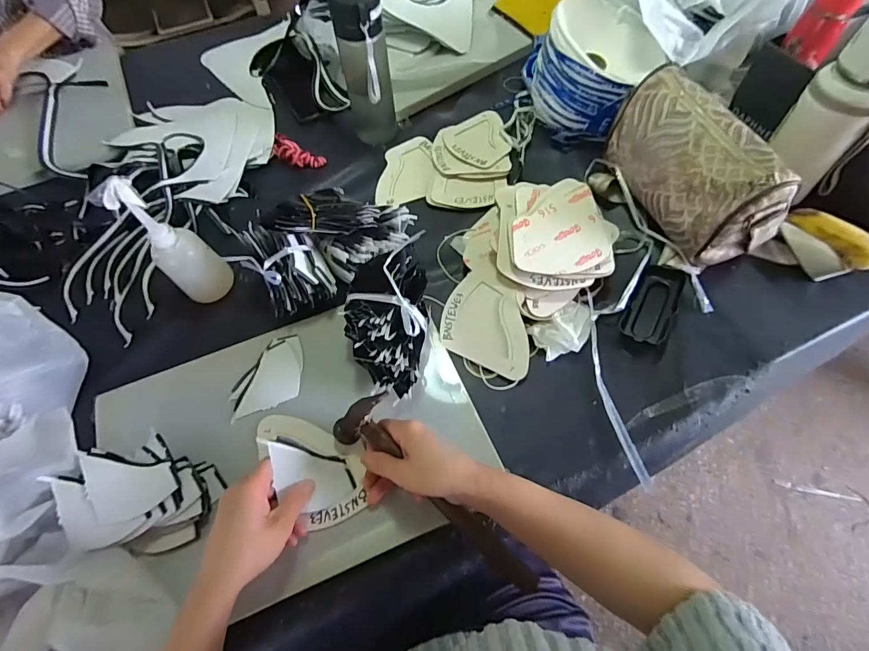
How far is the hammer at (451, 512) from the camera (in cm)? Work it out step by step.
Edge pixels: (362, 397), (521, 590)
Actual size parallel to the image plane: about 24.8 cm
Apparent size = sqrt((521 - 362)^2 + (590 - 397)^2) = 250 px
Focal length: about 430 px
Distance = focal length * actual size / apparent size = 430 * 24.8 / 250 = 42.7 cm
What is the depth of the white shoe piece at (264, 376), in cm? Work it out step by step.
Edge pixels: (296, 335), (232, 422)
Actual size parallel to the image plane: about 12.8 cm
Apparent size = sqrt((296 - 232)^2 + (422 - 335)^2) = 108 px
Distance = focal length * actual size / apparent size = 430 * 12.8 / 108 = 51.0 cm
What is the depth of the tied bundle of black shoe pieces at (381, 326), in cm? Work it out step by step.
Edge pixels: (389, 252), (398, 399)
Actual size parallel to the image plane: about 17.0 cm
Apparent size = sqrt((398 - 389)^2 + (399 - 252)^2) = 147 px
Distance = focal length * actual size / apparent size = 430 * 17.0 / 147 = 49.7 cm
